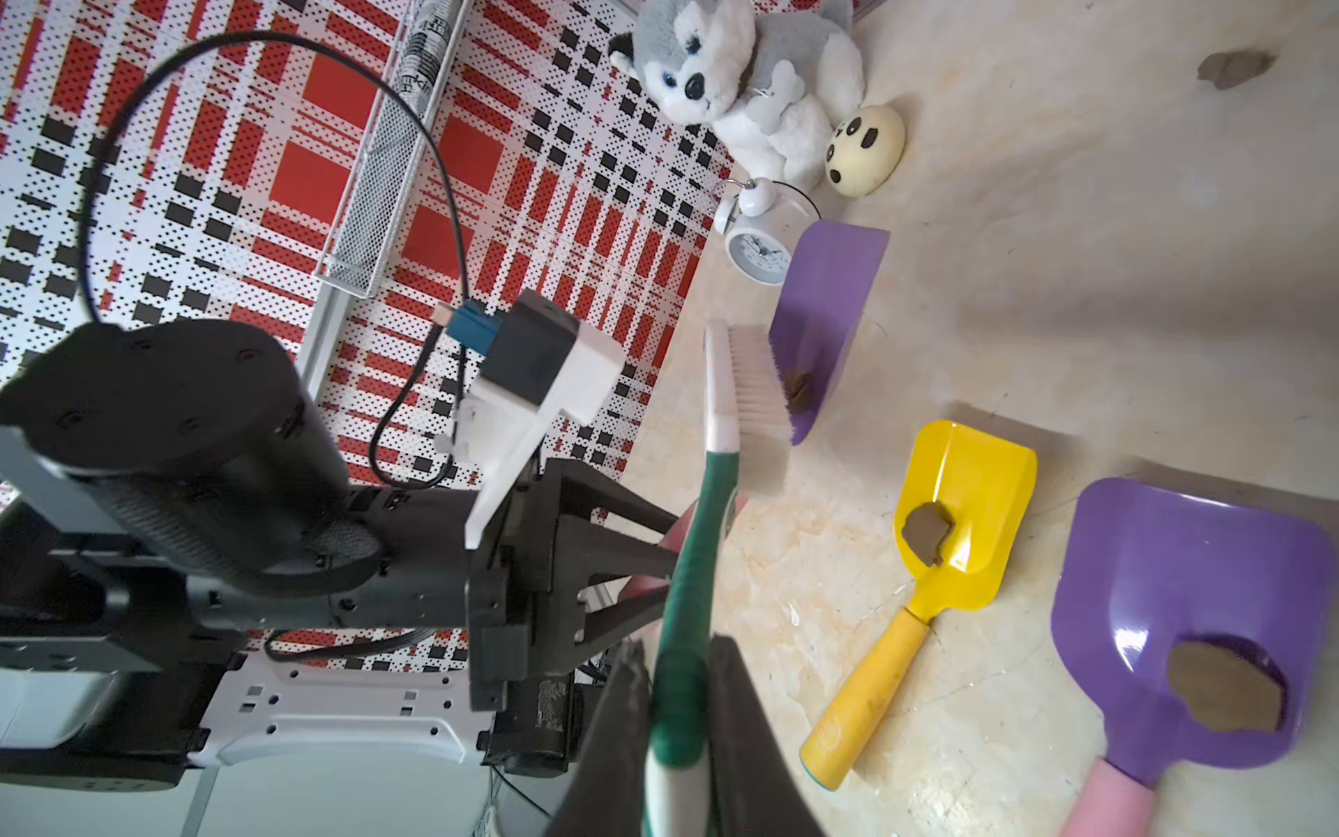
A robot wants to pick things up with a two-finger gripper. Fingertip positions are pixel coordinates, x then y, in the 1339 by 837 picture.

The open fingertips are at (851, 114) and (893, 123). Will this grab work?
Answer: No

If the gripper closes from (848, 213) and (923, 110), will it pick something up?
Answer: No

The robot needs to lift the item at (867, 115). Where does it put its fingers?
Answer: [[833, 202], [911, 104]]

